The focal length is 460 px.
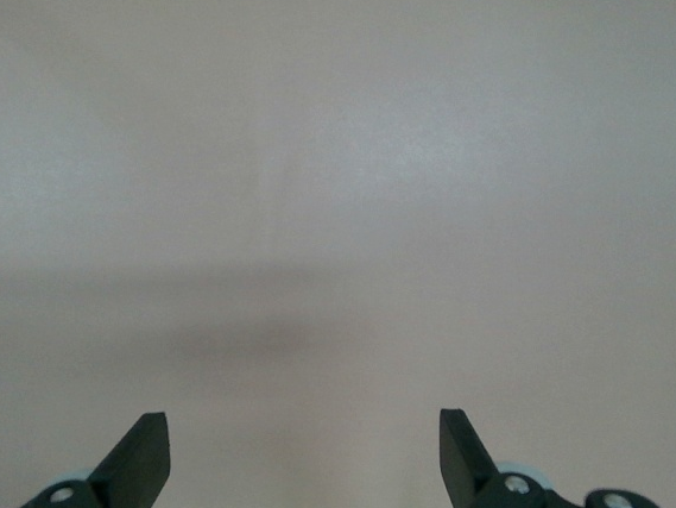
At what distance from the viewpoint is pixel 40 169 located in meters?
0.65

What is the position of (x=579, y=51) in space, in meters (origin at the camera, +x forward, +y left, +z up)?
(0.619, -0.327, 0.274)

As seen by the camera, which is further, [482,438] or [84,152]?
[482,438]

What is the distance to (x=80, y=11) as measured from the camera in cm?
61.7

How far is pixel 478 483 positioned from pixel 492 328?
58.9 cm

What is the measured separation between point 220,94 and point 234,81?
0.087ft

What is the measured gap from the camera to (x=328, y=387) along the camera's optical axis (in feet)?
2.25

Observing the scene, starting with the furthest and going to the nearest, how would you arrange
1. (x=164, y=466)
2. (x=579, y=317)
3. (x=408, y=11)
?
(x=579, y=317) → (x=408, y=11) → (x=164, y=466)

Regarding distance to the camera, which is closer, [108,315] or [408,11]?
[408,11]

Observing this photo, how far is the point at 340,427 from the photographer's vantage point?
0.69 m

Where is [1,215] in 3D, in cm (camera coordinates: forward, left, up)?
(65.5, 48.7, 5.5)

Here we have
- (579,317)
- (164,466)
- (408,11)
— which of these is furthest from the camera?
(579,317)

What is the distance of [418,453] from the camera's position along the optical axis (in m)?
0.70

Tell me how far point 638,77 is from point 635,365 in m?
0.41

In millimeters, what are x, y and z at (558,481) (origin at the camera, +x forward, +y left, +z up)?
(701, -337, -347)

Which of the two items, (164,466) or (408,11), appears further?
(408,11)

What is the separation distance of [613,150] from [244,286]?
0.55 metres

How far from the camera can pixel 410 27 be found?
61.7 cm

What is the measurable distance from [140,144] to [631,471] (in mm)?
872

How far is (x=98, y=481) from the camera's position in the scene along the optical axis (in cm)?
11.4

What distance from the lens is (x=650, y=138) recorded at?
63.3 centimetres

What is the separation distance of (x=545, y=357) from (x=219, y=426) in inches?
19.58

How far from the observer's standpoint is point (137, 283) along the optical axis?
666 millimetres
